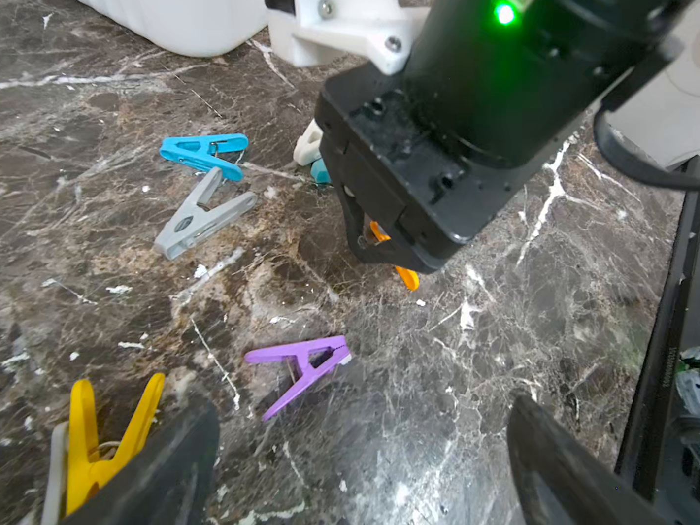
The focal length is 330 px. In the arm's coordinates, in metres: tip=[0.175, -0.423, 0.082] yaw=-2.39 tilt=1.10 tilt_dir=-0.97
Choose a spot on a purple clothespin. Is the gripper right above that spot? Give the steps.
Purple clothespin: pixel (301, 369)
Spot straight below the gripper: (314, 438)
Offset right in the image ≈ -0.011 m
Offset up in the image ≈ 0.025 m
Image right, in the arm's axes = (cos(yaw), sin(yaw)) = (cos(-2.39), sin(-2.39)) = (-0.731, -0.683)
Image up, in the arm's axes = (-sin(yaw), cos(yaw)) = (0.683, -0.731)
Move = offset right × image right + offset up × image up = -0.011 × (-0.731, -0.683) + 0.025 × (0.683, -0.731) = (0.025, -0.011) m
New position = tip + move = (0.175, -0.423) + (0.025, -0.011) = (0.200, -0.434) m
Distance to move = √(0.025² + (-0.011)²) = 0.027 m
Lined up (within 0.02 m)? 0.027 ≥ 0.02, so no
